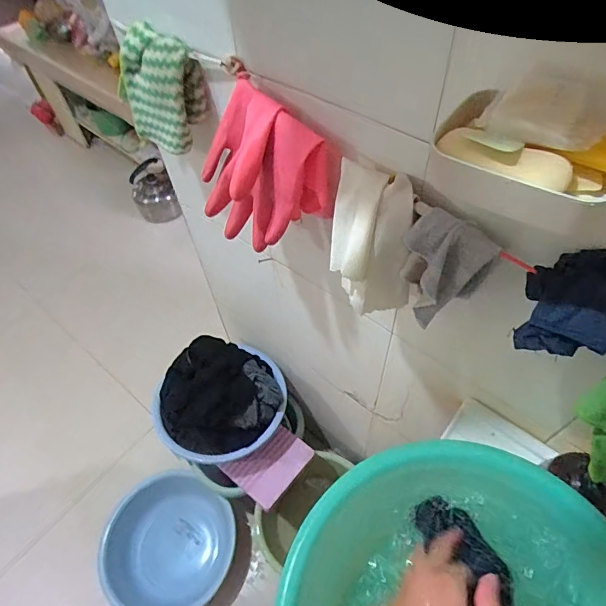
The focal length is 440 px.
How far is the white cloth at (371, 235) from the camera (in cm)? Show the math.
Edge pixels: (372, 169), (365, 314)
Actual size ≈ 15.5 cm
Size in pixels = √((372 - 365)² + (314 - 169)²) = 145 px
Depth = focal length × actual size / size in pixels = 440 × 15.5 / 145 = 47.0 cm
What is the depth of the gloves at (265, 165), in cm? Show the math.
Edge pixels: (258, 89), (258, 253)
Actual size ≈ 19.4 cm
Size in pixels = 253 - 89 = 164 px
Depth = focal length × actual size / size in pixels = 440 × 19.4 / 164 = 52.0 cm
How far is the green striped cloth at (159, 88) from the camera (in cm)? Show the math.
Edge pixels: (166, 34), (166, 151)
Actual size ≈ 15.6 cm
Size in pixels = 151 - 34 = 117 px
Depth = focal length × actual size / size in pixels = 440 × 15.6 / 117 = 58.7 cm
